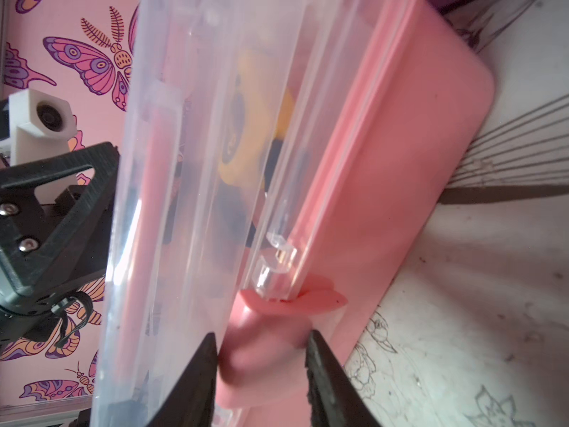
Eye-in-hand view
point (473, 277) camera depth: 105 mm
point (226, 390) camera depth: 84 mm
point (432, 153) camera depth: 101 mm
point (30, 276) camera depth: 107 mm
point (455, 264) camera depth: 111 mm
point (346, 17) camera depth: 67 mm
